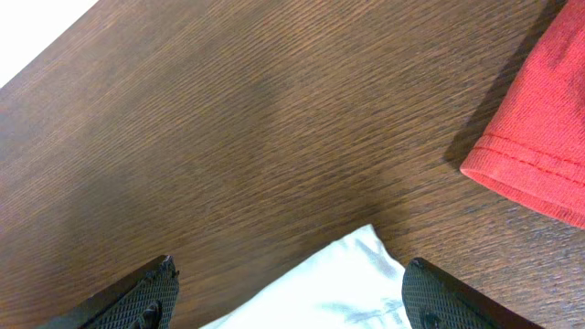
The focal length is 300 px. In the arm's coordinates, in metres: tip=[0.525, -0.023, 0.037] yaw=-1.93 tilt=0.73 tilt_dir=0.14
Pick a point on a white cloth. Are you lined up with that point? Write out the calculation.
White cloth: pixel (338, 291)
Going straight down, the gripper lands at: (327, 258)
Gap right in the picture: about 0.004 m
Gap up in the picture: about -0.014 m
Picture right, in the arm's axes = (cos(yaw), sin(yaw)) = (cos(-1.93), sin(-1.93)) = (-0.352, -0.936)
Picture up, in the arm's axes = (-sin(yaw), cos(yaw)) = (0.936, -0.352)
Move = gap right * picture right + gap up * picture up = 0.004 * (-0.352, -0.936) + (-0.014) * (0.936, -0.352) = (-0.015, 0.001) m
New position = tip + move = (0.525, -0.023) + (-0.015, 0.001) = (0.510, -0.022) m
Distance to move = sqrt((-0.015)^2 + 0.001^2) = 0.015 m
Lined up (within 0.02 m)? 0.015 < 0.02, so yes
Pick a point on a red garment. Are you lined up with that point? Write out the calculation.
Red garment: pixel (525, 160)
Going straight down, the gripper lands at: (327, 258)
Gap right in the picture: about 0.075 m
Gap up in the picture: about 0.037 m
Picture right, in the arm's axes = (cos(yaw), sin(yaw)) = (cos(-1.93), sin(-1.93)) = (-0.352, -0.936)
Picture up, in the arm's axes = (-sin(yaw), cos(yaw)) = (0.936, -0.352)
Move = gap right * picture right + gap up * picture up = 0.075 * (-0.352, -0.936) + 0.037 * (0.936, -0.352) = (0.008, -0.083) m
New position = tip + move = (0.525, -0.023) + (0.008, -0.083) = (0.533, -0.106) m
Distance to move = sqrt(0.008^2 + (-0.083)^2) = 0.083 m
Lined up (within 0.02 m)? 0.083 >= 0.02, so no
